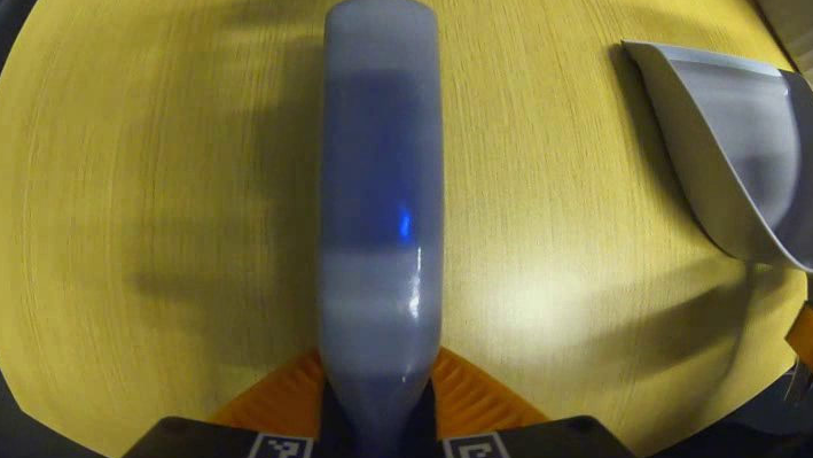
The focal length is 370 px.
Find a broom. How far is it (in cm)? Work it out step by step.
Location: (380, 193)
Edge pixels: (318, 289), (442, 289)
Size in pixels = 442 − 318 = 124 px
True size ≈ 3.4 cm
Distance = focal length × true size ÷ size in pixels = 370 × 3.4 ÷ 124 = 10.1 cm
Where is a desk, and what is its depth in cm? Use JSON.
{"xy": [161, 138], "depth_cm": 15.3}
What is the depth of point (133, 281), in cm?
14.1
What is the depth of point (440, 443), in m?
0.060
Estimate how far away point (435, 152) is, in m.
0.103
